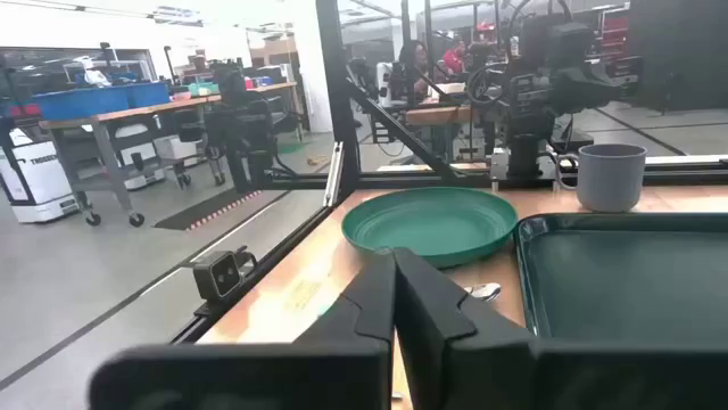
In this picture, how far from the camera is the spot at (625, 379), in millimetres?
39 mm.

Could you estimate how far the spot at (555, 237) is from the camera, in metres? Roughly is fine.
0.50 m.

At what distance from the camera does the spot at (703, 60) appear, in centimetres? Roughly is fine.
403 cm.

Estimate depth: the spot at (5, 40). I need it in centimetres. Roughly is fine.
376 cm.

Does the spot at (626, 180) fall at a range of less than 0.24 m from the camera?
No.

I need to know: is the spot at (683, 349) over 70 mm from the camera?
No.

